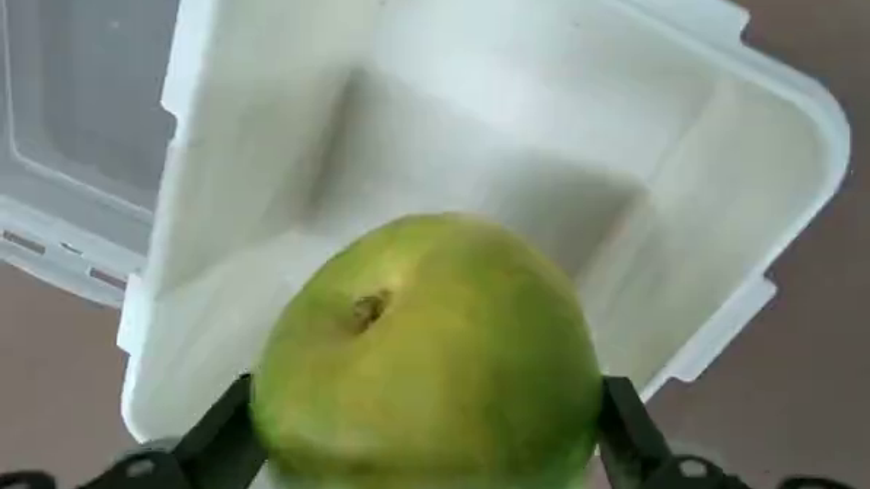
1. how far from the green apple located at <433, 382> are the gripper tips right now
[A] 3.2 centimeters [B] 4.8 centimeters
B
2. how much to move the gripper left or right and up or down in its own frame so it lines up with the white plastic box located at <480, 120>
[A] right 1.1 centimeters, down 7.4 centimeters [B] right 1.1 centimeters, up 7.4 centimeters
B
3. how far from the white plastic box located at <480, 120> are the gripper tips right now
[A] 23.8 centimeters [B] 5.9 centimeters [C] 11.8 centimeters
C
